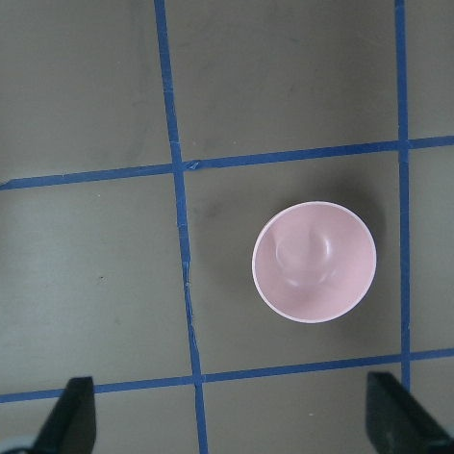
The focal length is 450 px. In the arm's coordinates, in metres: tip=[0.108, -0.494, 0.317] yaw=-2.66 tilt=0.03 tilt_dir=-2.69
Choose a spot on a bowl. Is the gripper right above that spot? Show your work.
Bowl: at (315, 262)
Where the gripper would land: (200, 247)
Error right in the image ≈ 0.122 m
Error up in the image ≈ -0.017 m
Image right, in the arm's axes = (cos(yaw), sin(yaw)) = (cos(-2.66), sin(-2.66)) = (-0.886, -0.463)
Image up, in the arm's axes = (-sin(yaw), cos(yaw)) = (0.463, -0.886)
Move = error right × image right + error up × image up = 0.122 × (-0.886, -0.463) + (-0.017) × (0.463, -0.886) = (-0.116, -0.041) m
Goal = tip + move = (0.108, -0.494) + (-0.116, -0.041) = (-0.008, -0.535) m
Length of the move = √((-0.116)² + (-0.041)²) = 0.123 m
Lined up (within 0.02 m)? 0.123 ≥ 0.02, so no
